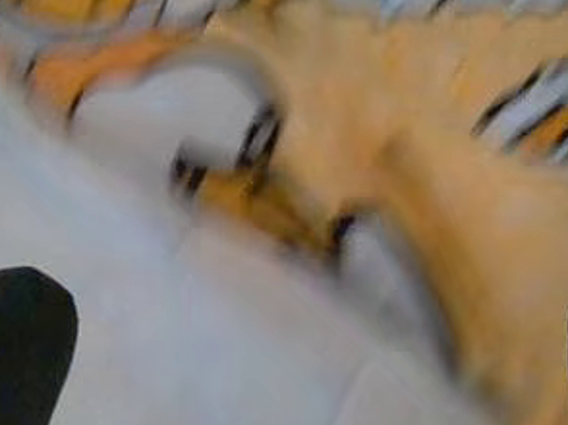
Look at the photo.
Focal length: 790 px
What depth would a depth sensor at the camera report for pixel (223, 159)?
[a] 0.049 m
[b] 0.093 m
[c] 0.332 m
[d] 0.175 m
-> c
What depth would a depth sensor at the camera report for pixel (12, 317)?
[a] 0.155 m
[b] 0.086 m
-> b
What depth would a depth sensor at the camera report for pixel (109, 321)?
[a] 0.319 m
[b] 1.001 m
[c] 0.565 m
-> a
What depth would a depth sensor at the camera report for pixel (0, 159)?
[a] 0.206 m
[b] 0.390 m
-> b
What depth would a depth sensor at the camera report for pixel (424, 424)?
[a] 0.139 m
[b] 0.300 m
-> b
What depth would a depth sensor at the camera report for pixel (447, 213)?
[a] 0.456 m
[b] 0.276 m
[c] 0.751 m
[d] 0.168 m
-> b
